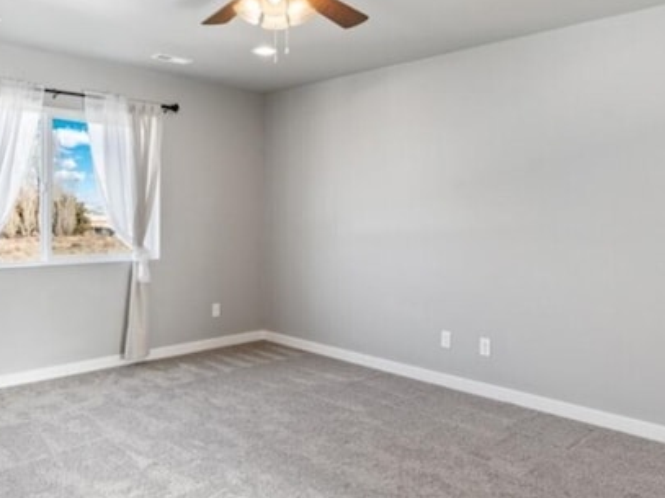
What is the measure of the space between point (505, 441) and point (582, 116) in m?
2.15

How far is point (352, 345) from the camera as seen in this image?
539 cm

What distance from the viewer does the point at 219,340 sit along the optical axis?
579 cm

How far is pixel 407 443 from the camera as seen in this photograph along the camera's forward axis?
11.6 feet

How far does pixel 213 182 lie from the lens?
567 cm

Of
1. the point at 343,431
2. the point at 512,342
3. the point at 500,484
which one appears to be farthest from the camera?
the point at 512,342

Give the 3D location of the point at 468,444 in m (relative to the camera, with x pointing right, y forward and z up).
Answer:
(0.79, 3.53, -1.16)

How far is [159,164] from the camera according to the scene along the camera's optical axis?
16.8 ft

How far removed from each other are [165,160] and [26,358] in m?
2.07

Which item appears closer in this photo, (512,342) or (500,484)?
(500,484)

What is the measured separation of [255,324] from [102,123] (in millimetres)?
2612

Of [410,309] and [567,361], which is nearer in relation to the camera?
[567,361]

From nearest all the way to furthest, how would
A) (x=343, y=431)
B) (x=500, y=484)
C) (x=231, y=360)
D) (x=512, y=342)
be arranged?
1. (x=500, y=484)
2. (x=343, y=431)
3. (x=512, y=342)
4. (x=231, y=360)

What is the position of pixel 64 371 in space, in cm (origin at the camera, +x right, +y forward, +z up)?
(-221, 463, -101)

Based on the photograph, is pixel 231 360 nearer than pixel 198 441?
No

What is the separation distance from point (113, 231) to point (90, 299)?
2.04ft

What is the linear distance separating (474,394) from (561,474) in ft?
4.38

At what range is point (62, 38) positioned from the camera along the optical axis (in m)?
4.05

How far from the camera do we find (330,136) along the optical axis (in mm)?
5474

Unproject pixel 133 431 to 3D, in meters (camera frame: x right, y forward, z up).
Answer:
(-1.24, 3.53, -1.13)

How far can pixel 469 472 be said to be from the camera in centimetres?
315

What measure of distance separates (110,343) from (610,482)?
3840 mm

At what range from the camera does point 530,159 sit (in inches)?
165
